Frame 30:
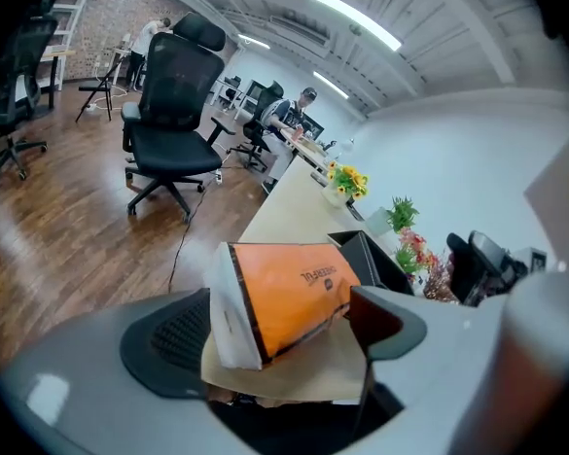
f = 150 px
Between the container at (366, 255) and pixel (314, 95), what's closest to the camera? container at (366, 255)
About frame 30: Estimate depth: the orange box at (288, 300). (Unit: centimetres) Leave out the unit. 9
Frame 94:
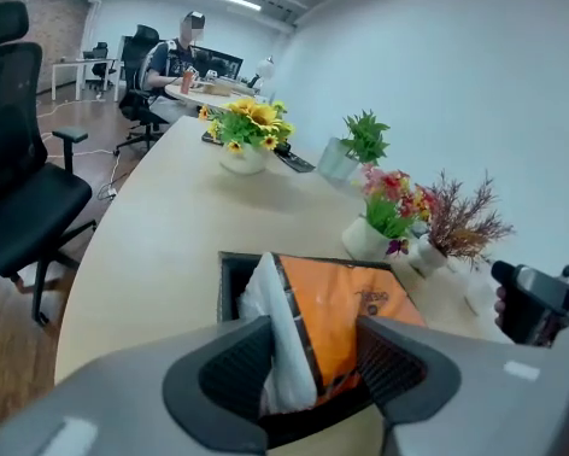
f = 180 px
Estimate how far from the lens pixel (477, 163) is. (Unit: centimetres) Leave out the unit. 54
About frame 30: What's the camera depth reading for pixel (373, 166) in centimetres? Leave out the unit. 217
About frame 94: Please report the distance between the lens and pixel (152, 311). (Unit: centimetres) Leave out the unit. 17
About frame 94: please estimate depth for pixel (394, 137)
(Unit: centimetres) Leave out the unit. 99
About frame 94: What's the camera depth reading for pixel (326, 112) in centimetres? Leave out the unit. 175
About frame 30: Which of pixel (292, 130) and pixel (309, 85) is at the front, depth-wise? pixel (292, 130)
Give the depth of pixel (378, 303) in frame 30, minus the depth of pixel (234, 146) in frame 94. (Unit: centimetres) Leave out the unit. -28
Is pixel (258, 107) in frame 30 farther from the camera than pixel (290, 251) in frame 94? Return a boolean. true
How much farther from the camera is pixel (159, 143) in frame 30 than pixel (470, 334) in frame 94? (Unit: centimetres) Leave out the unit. 31
